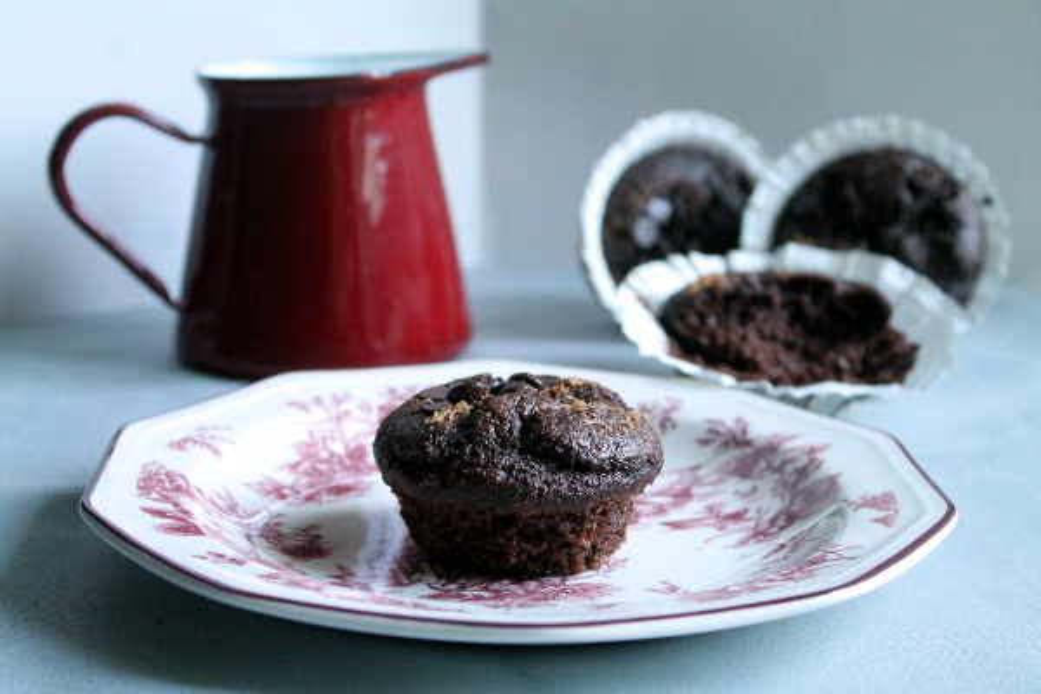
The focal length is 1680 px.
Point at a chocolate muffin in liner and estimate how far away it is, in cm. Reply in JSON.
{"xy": [798, 261], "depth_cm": 56.7}
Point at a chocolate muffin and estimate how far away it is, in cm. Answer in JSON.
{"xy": [516, 474], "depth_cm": 39.1}
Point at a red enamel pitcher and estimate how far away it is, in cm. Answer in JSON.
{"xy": [307, 217], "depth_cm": 52.2}
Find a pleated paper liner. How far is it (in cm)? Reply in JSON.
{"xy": [883, 139], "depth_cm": 59.6}
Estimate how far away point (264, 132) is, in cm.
52.0
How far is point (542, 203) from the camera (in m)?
0.768
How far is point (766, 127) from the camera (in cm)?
70.8
